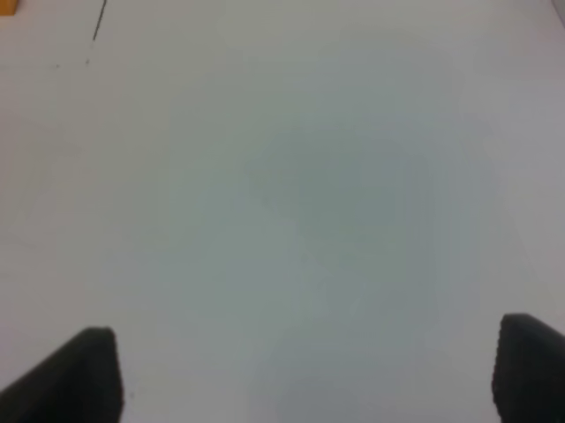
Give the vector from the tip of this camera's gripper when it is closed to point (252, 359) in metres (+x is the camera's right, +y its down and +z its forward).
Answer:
(-0.023, 0.064, 0.224)

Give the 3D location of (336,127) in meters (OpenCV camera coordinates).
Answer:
(0.045, -0.073, 0.464)

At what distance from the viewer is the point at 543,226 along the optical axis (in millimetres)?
407

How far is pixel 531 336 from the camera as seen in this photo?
0.104 m

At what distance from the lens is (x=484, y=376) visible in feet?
1.121

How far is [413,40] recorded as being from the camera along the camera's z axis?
20.91 inches

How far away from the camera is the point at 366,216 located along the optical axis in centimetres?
41.0

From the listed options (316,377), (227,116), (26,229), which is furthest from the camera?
(227,116)

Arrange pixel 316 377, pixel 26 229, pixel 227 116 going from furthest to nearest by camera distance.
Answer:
pixel 227 116, pixel 26 229, pixel 316 377

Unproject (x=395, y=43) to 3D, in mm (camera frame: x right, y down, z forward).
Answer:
(108, -165, 528)

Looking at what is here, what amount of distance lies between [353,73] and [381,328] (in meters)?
0.253

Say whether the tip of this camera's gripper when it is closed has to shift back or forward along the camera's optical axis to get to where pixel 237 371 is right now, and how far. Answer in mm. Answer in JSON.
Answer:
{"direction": "forward", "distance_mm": 219}

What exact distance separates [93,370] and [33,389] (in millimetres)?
15

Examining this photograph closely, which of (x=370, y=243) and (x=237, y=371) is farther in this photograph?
(x=370, y=243)

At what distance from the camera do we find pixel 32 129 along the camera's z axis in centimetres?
45.2

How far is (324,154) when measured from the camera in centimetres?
44.6

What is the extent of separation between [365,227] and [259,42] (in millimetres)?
232

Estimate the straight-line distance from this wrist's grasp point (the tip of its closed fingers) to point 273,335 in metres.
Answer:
0.239

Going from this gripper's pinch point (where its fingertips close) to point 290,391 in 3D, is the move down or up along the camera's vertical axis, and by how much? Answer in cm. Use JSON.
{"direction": "down", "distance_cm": 8.1}

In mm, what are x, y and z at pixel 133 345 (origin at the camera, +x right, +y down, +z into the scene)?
(-97, 86, 347)

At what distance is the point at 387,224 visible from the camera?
407mm

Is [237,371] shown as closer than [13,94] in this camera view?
Yes

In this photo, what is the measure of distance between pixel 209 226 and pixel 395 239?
0.138 metres

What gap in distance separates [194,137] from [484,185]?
0.783ft

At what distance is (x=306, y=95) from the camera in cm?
48.6

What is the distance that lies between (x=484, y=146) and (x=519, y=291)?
133mm

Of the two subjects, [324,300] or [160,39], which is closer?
[324,300]
